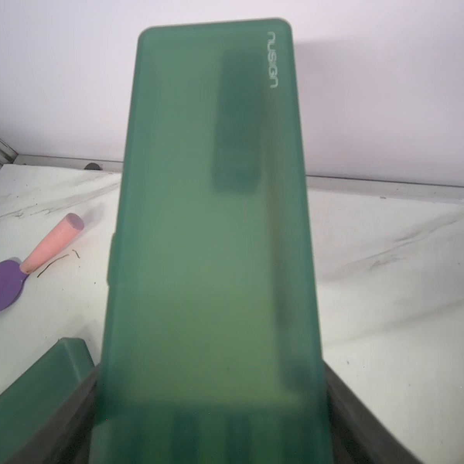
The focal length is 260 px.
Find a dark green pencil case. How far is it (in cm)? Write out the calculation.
Position in the image: (209, 241)
Endpoints: (112, 241), (310, 241)
Size in pixels = 310 − 112 = 198 px
Physical size ≈ 6.9 cm
Distance from the camera = focal length × physical size / size in pixels = 260 × 6.9 / 198 = 9.1 cm
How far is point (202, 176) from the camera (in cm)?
9.8
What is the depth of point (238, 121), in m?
0.102
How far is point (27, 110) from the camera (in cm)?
38.9
